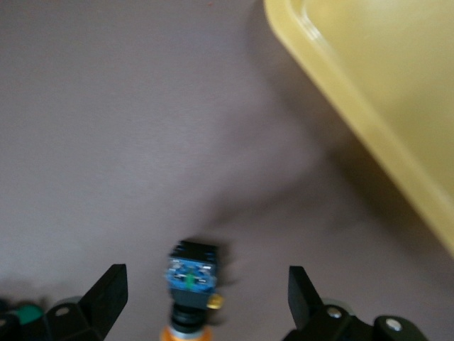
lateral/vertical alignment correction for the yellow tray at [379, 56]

Right by 111 mm, then up by 133 mm

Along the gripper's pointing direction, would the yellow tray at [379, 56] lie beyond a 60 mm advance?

No

